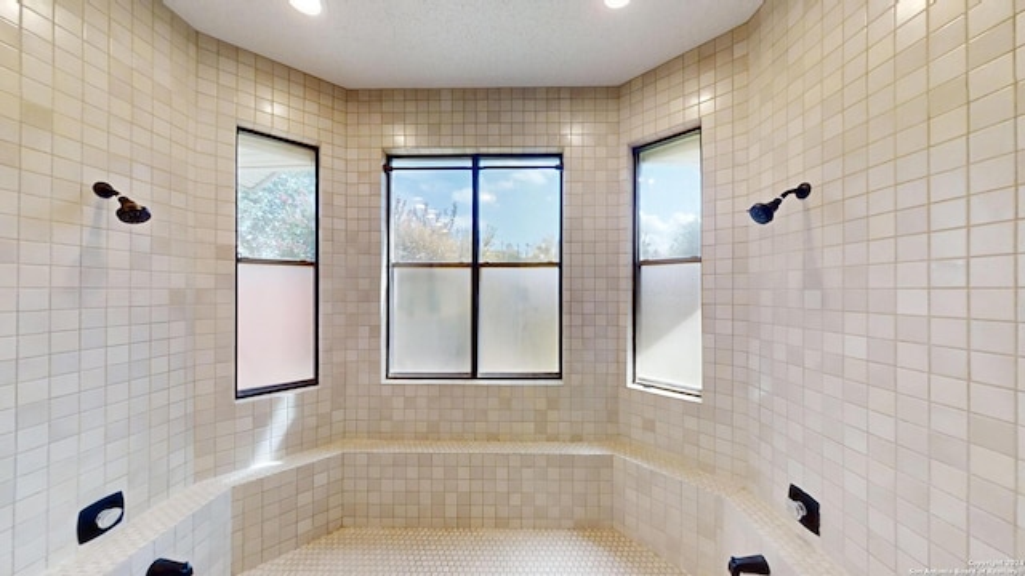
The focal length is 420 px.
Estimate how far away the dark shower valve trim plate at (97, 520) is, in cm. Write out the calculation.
Endpoints: (76, 529), (125, 504)
Physical size ≈ 20.5 cm
Apparent size = √((125 − 76)² + (529 − 504)²) = 55 px
Depth = focal length × physical size ÷ apparent size = 420 × 20.5 ÷ 55 = 156.5 cm
